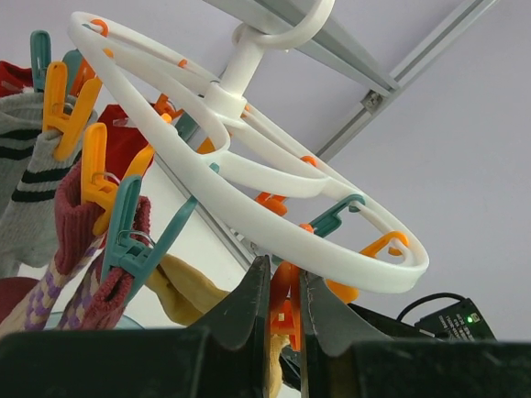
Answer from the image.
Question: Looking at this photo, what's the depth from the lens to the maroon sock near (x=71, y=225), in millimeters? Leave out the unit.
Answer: 171

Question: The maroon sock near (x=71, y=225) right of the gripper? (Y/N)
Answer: N.

